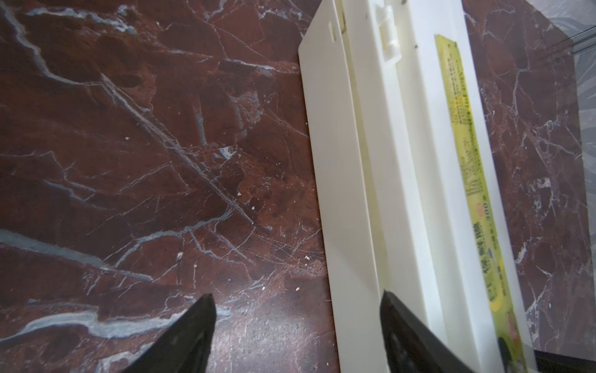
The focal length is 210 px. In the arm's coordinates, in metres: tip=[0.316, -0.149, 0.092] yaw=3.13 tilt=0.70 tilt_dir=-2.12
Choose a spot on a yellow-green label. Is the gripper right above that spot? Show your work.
Yellow-green label: at (452, 67)
Spot straight below the gripper: (256, 263)
Gap right in the picture: about 0.102 m
Gap up in the picture: about 0.125 m
Picture right, in the arm's axes = (cos(yaw), sin(yaw)) = (cos(3.13), sin(3.13)) = (-1.000, 0.012)
Picture up, in the arm's axes = (-sin(yaw), cos(yaw)) = (-0.012, -1.000)
Move = gap right * picture right + gap up * picture up = 0.102 * (-1.000, 0.012) + 0.125 * (-0.012, -1.000) = (-0.103, -0.124) m
New position = tip + move = (0.316, -0.149) + (-0.103, -0.124) = (0.213, -0.273) m
Distance to move = sqrt((-0.103)^2 + (-0.124)^2) = 0.161 m
Lined up (within 0.02 m)? 0.161 >= 0.02, so no
